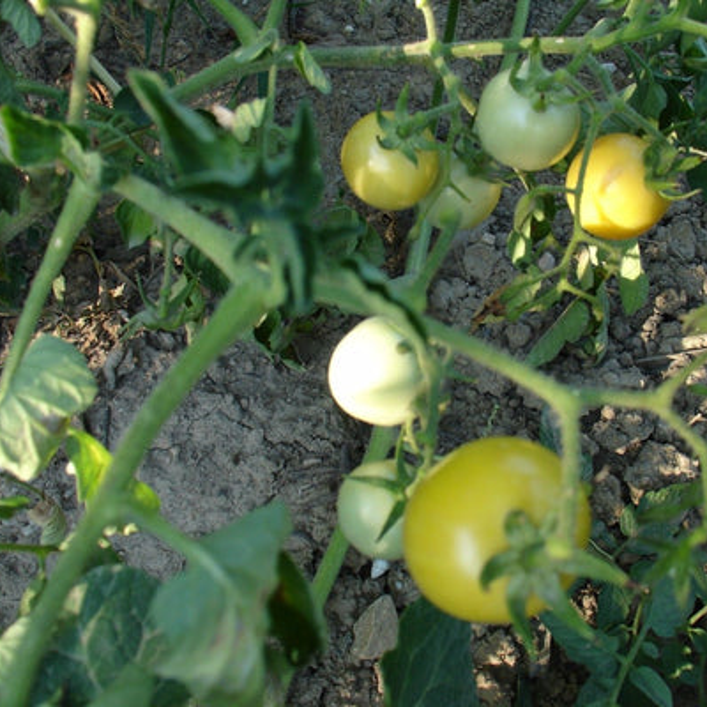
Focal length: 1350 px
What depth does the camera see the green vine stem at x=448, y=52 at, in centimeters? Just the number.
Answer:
42.7
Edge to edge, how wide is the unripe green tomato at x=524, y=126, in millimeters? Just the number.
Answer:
30
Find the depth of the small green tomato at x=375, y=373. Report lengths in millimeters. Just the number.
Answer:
375
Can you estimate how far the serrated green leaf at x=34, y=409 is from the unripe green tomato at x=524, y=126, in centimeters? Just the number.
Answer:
16.0
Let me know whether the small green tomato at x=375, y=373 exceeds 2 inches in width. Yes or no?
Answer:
No.
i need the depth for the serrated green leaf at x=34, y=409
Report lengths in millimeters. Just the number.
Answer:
353
